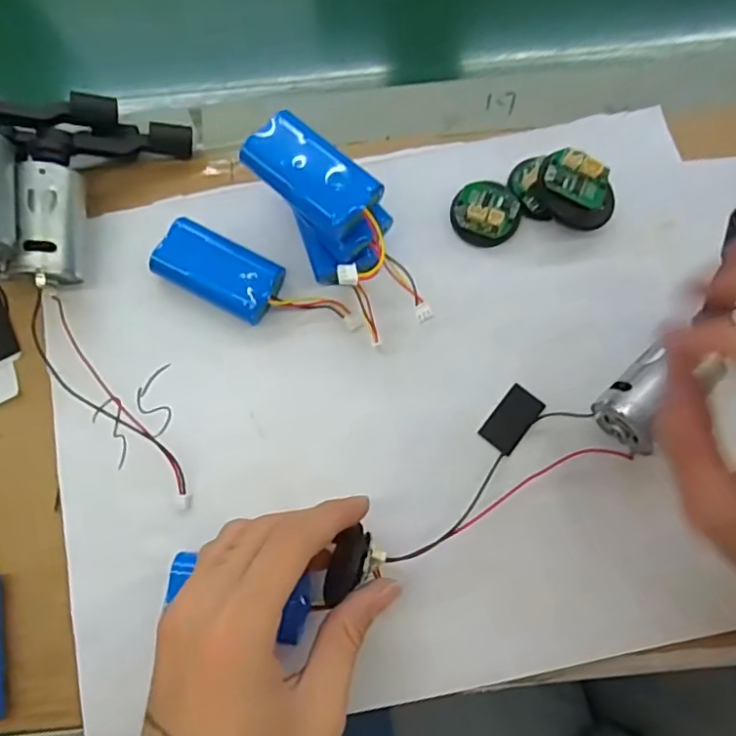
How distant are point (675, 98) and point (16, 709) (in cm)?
50.8

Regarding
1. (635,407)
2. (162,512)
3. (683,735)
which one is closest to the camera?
(635,407)

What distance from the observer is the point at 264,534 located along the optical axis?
0.795 ft

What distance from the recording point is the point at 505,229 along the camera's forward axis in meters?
0.315

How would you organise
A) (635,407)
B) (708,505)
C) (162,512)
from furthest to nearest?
(162,512) > (635,407) > (708,505)

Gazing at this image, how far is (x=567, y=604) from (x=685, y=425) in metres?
0.126

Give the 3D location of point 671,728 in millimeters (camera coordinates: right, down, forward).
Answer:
(222, 264, 416)

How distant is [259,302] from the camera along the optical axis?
30.0cm

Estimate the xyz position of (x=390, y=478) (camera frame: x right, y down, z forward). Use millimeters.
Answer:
(12, 59, 302)

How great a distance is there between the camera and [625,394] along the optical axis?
0.276 metres

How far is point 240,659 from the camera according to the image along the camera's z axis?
202mm

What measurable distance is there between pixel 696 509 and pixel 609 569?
80 mm

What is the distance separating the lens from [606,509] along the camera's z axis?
0.945 ft

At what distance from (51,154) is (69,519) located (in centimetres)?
19.3

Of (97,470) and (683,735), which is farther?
(683,735)

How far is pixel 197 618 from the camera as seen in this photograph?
206 mm

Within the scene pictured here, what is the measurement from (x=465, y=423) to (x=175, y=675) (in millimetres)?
177

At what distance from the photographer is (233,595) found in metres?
0.211

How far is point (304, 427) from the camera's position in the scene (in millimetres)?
307

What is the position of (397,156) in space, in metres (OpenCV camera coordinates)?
(0.018, -0.126, 0.338)

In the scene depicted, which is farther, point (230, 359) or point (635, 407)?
point (230, 359)

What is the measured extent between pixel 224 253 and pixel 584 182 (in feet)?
0.643
